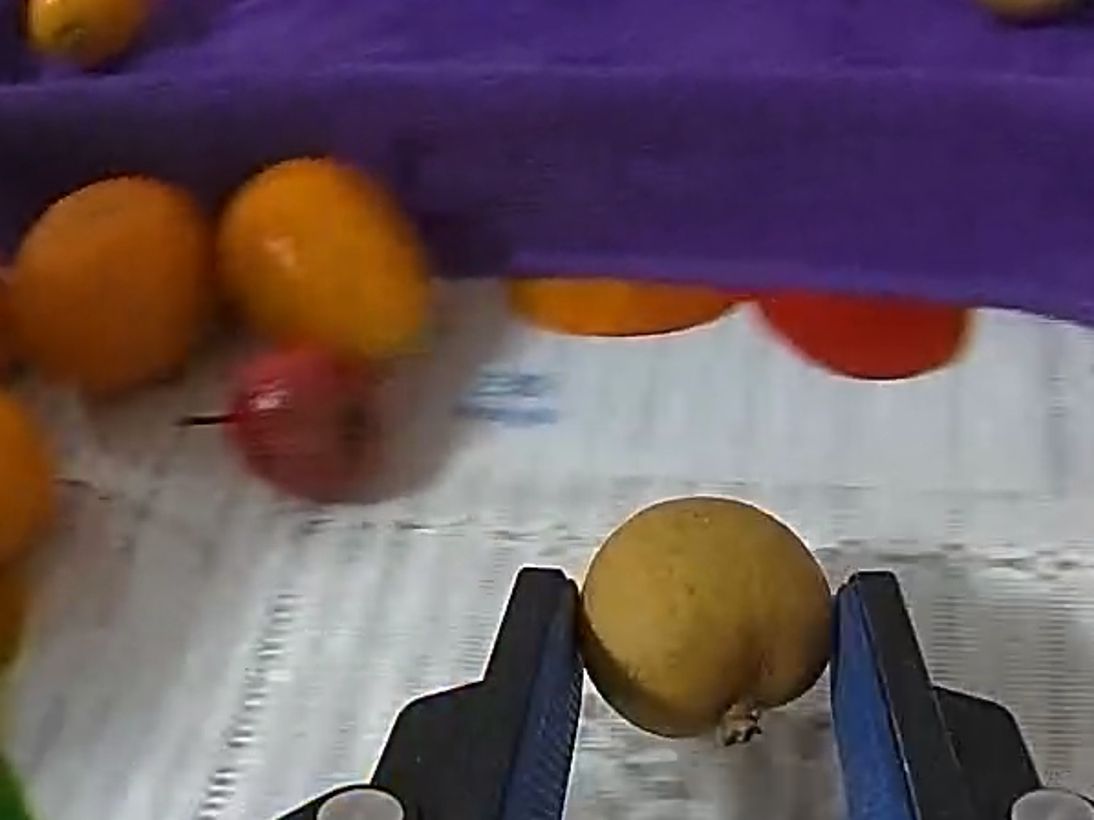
Q1. To shift a digital zoom from framing the small yellow fruit @ column 708, row 604 to framing the small red fruit @ column 302, row 414, which horizontal direction must the view pan in the image, left or right?
A1. left

Q2. For the slowest grab of the small red fruit @ column 302, row 414, should the gripper parked at the left or right edge of the picture be used?
A2. right

Q3. Treating the picture as a map oriented with north at the top, which is further south: the small red fruit @ column 302, row 414 or the small yellow fruit @ column 708, row 604?
A3. the small yellow fruit

